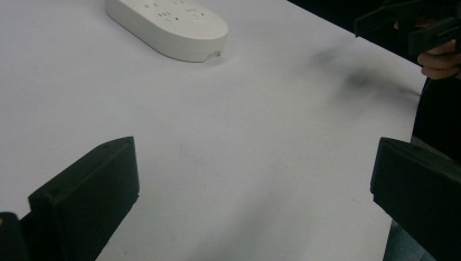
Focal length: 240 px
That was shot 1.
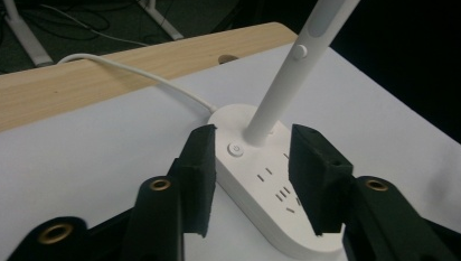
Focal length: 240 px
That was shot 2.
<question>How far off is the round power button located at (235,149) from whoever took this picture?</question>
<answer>23.8 cm</answer>
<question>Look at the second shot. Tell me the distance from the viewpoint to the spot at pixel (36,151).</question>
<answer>21.2 cm</answer>
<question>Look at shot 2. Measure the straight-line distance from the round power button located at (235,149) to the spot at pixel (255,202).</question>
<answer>5.4 cm</answer>
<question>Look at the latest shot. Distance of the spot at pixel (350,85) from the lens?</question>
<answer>45.5 cm</answer>
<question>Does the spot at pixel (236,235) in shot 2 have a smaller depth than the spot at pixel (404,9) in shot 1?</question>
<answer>yes</answer>
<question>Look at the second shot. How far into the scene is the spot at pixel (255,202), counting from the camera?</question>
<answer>21.3 cm</answer>
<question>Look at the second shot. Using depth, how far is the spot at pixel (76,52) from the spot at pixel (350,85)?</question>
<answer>136.0 cm</answer>
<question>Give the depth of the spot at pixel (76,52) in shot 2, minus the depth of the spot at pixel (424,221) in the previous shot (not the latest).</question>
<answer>120.3 cm</answer>
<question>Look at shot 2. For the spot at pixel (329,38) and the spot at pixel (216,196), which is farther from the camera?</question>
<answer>the spot at pixel (216,196)</answer>
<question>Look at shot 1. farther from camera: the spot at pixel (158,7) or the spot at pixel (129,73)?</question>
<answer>the spot at pixel (158,7)</answer>
